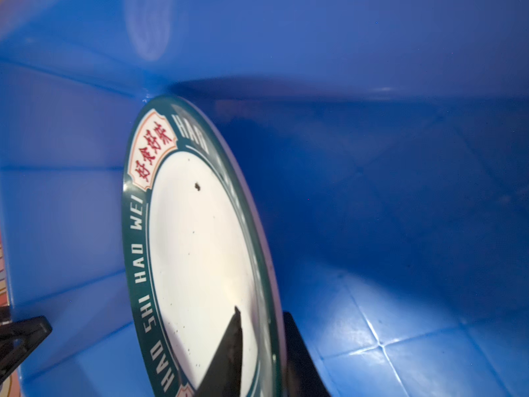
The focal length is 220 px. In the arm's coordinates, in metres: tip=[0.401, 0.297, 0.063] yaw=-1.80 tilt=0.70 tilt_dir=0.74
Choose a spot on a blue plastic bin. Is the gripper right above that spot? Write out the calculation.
Blue plastic bin: at (402, 119)
Spot straight below the gripper: (299, 285)
Error right in the picture ≈ 0.047 m
Error up in the picture ≈ 0.081 m
Picture right, in the arm's axes = (cos(yaw), sin(yaw)) = (cos(-1.80), sin(-1.80)) = (-0.227, -0.974)
Picture up, in the arm's axes = (-sin(yaw), cos(yaw)) = (0.974, -0.227)
Move = error right × picture right + error up × picture up = 0.047 × (-0.227, -0.974) + 0.081 × (0.974, -0.227) = (0.068, -0.064) m
New position = tip + move = (0.401, 0.297) + (0.068, -0.064) = (0.469, 0.233) m
Distance to move = √(0.068² + (-0.064)²) = 0.093 m
Lined up (within 0.02 m)? 0.093 ≥ 0.02, so no
